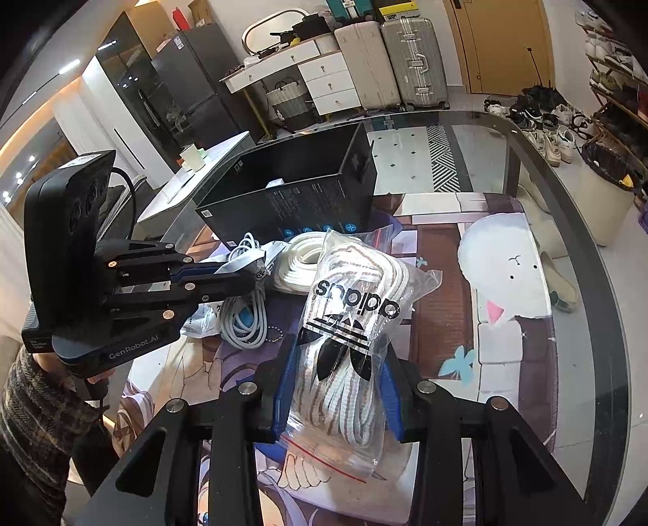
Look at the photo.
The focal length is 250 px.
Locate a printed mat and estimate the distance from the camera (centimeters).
(506, 284), 16 cm
